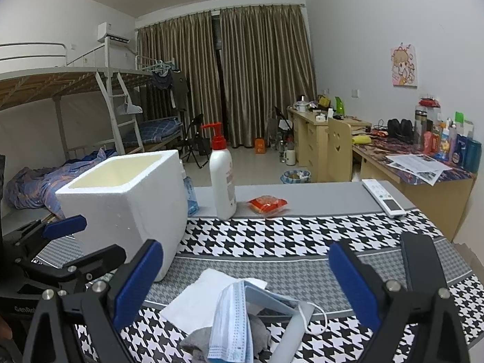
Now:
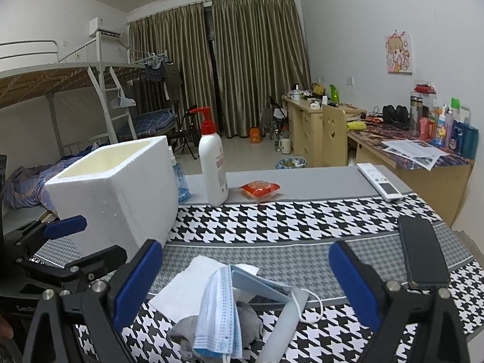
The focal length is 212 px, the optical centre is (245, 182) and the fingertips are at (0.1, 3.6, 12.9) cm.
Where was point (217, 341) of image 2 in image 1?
[230, 351]
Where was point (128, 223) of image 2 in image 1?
[141, 236]
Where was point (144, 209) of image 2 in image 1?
[156, 222]
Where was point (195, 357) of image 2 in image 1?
out of view
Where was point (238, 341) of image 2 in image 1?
[250, 351]
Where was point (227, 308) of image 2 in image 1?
[240, 321]
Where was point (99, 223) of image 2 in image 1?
[112, 235]
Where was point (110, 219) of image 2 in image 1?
[124, 231]
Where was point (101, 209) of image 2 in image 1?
[115, 222]
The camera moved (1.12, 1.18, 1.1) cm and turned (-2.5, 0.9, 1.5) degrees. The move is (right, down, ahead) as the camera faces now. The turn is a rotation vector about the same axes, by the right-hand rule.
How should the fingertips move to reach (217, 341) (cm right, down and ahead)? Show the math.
Match in image 1: (230, 351)
Lens distortion: too large to triangulate
Estimated depth ≈ 13.4 cm
Right of the camera ≈ -2.2 cm
Down from the camera ≈ 12.9 cm
Offset = (right, down, depth) - fingertips = (-2.2, 12.9, 13.4) - (0.1, 3.6, 12.9) = (-2.3, 9.3, 0.5) cm
Between the fingers? no
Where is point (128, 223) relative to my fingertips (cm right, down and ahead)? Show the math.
Match in image 1: (141, 236)
Lens distortion: too large to triangulate
Estimated depth ≈ 23.9 cm
Right of the camera ≈ -15.0 cm
Down from the camera ≈ 5.3 cm
Offset = (right, down, depth) - fingertips = (-15.0, 5.3, 23.9) - (0.1, 3.6, 12.9) = (-15.1, 1.7, 11.0) cm
Between the fingers? no
